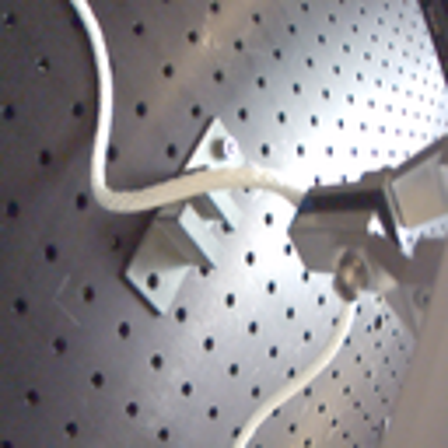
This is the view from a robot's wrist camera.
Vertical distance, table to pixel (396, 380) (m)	0.00
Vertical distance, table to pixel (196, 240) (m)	0.03
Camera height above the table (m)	0.18
